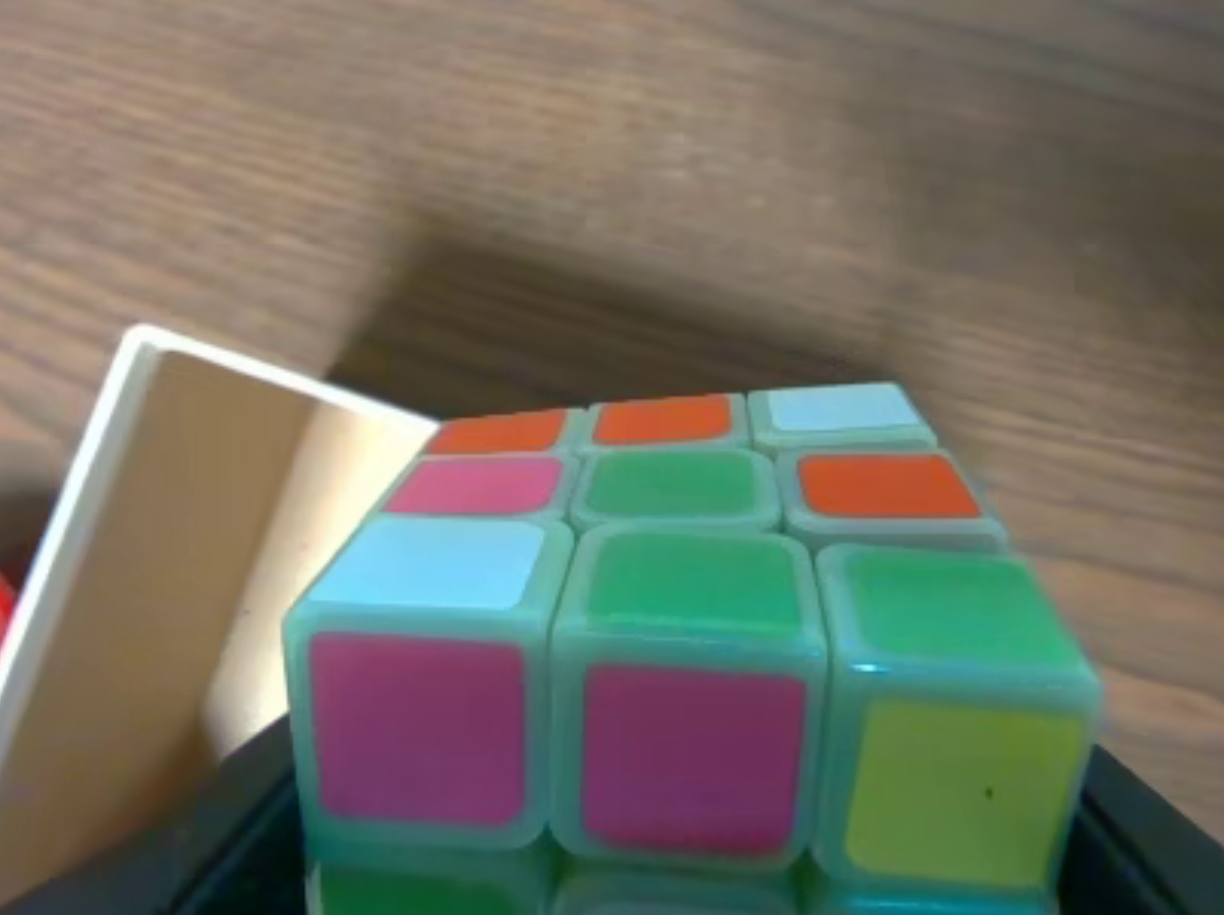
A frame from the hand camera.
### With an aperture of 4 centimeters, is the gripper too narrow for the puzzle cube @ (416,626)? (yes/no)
No

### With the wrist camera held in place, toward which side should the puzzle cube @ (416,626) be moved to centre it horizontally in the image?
Right

